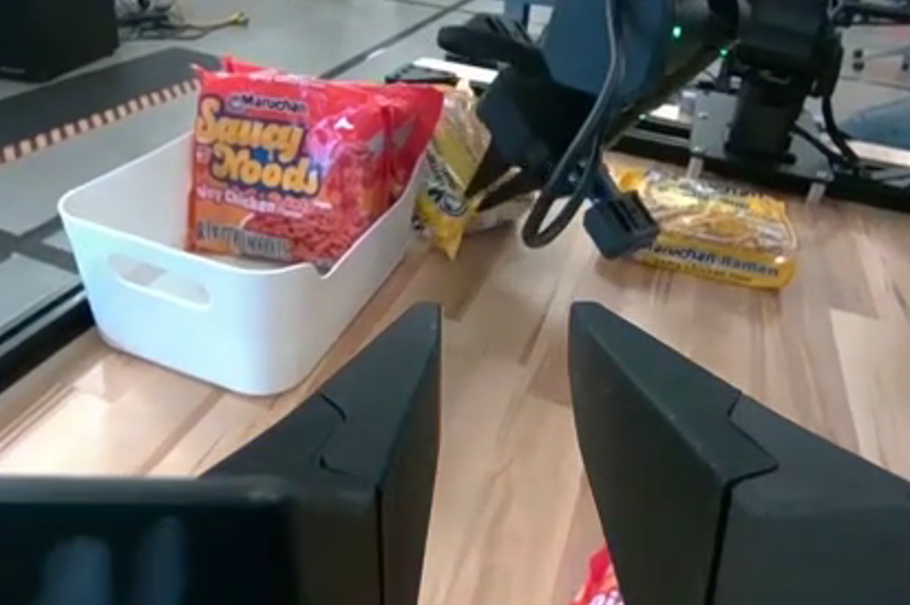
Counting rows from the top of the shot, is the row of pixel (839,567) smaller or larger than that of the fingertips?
larger
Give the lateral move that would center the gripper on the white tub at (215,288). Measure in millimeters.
left 118 mm
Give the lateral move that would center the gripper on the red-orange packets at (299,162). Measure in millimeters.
left 101 mm
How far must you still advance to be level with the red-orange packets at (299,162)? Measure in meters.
0.316 m
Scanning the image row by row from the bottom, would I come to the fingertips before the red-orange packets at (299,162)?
yes
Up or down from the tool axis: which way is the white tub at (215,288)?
down
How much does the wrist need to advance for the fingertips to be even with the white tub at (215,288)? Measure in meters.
0.201 m
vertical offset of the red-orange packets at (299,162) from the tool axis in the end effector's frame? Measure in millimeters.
down 62 mm
